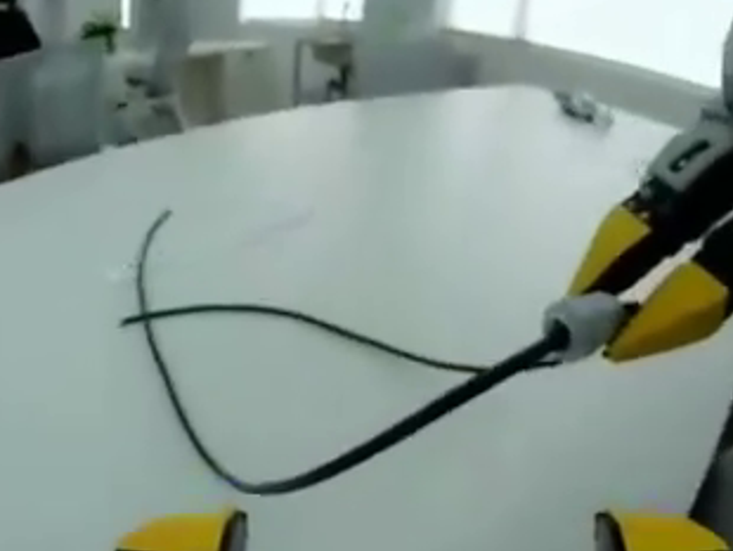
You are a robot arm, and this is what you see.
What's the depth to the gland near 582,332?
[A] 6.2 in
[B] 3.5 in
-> [A]
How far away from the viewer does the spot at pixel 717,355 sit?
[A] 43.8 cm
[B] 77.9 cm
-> [A]
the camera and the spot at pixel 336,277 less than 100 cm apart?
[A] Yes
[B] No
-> [A]
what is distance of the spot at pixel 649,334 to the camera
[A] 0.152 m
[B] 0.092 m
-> [A]
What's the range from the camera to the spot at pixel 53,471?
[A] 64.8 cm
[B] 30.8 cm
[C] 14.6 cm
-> [B]
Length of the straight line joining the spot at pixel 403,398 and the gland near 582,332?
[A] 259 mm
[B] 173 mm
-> [A]
